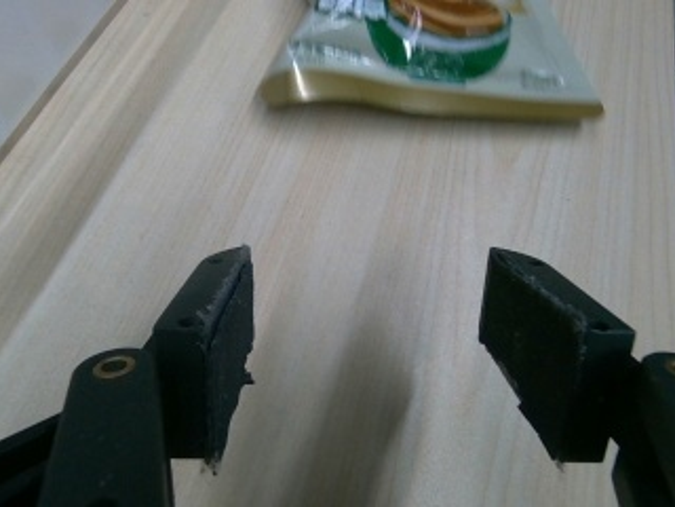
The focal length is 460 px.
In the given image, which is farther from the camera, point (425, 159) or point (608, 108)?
point (608, 108)

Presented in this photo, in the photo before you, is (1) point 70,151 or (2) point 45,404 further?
(1) point 70,151

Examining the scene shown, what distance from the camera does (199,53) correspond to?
0.15 m

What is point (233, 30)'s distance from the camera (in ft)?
0.53

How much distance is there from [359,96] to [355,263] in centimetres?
5.7

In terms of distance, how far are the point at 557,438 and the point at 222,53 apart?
150 mm

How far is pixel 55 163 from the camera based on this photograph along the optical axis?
0.13 m

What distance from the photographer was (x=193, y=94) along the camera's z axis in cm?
14.8

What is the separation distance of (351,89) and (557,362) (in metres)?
0.11

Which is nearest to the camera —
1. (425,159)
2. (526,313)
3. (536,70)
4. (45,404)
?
(526,313)

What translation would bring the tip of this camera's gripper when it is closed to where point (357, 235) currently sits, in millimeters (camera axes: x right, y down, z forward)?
(-2, -12, 28)

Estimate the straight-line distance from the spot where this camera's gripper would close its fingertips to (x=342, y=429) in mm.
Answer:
40

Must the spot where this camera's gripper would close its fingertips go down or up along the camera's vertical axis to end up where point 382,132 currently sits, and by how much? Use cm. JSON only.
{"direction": "up", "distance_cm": 4.8}

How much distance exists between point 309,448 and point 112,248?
7.6cm

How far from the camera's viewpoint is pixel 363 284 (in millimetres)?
135

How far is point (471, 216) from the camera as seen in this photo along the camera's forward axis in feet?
0.49

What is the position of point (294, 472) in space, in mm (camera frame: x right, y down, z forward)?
(-11, 54, 113)

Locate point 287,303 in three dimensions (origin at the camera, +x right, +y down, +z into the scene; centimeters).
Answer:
(-1.4, 1.4, 12.8)

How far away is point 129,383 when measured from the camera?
0.197 feet

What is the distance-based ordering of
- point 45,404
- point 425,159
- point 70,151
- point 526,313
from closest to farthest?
point 526,313 < point 45,404 < point 70,151 < point 425,159

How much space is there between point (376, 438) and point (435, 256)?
0.06m

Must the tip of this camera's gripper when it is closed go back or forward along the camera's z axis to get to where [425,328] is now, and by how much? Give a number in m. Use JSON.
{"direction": "forward", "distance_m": 0.020}

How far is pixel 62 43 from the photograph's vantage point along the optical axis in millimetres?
131

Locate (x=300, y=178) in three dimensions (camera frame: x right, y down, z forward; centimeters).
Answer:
(-1.2, -2.4, 14.4)

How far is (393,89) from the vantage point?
0.15 metres

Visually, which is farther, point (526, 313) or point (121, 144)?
point (121, 144)

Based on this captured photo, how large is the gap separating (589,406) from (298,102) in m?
0.12
